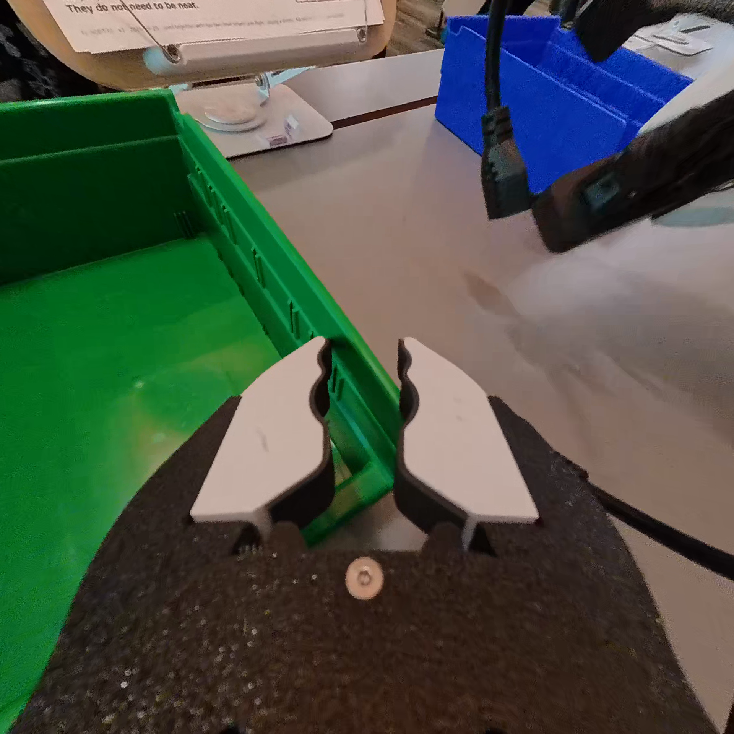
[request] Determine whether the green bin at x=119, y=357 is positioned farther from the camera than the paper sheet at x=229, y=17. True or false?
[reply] false
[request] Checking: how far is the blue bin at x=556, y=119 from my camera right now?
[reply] 32.4 cm
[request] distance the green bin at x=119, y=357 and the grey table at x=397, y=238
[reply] 26.3 cm
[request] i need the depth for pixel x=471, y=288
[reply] 29.6 cm
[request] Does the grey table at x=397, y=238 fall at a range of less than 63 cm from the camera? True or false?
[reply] true
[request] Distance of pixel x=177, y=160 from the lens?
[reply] 22.8 cm
